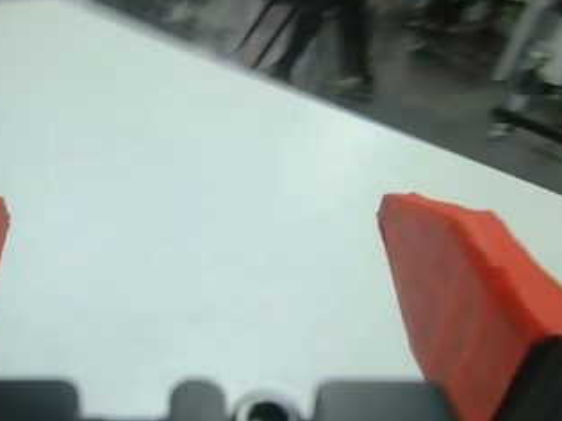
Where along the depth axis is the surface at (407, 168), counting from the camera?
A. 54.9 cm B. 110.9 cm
A
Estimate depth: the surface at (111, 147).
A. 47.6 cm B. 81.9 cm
A
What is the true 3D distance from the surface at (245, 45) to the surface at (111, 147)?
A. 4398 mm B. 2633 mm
B
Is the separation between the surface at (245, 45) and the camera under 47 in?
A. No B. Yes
A
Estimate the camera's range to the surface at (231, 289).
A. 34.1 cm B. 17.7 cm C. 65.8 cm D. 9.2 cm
A
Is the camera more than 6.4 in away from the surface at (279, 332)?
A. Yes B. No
A
